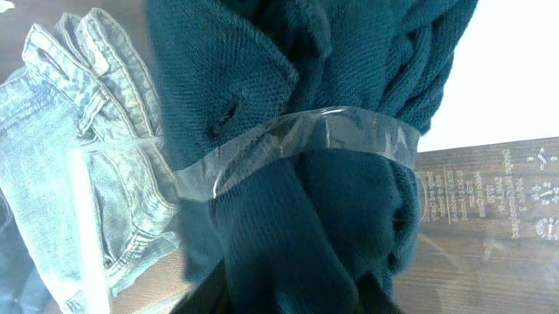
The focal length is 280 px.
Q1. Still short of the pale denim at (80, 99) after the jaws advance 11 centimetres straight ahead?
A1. Yep.

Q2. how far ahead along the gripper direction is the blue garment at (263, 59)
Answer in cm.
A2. 4.2 centimetres.

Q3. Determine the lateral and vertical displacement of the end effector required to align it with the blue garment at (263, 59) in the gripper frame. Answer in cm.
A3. 0.5 centimetres left, 6.0 centimetres up.

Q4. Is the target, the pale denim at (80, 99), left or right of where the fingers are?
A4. Left.

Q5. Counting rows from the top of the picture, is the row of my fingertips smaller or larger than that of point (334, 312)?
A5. Smaller.

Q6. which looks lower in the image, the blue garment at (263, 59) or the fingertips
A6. The fingertips.

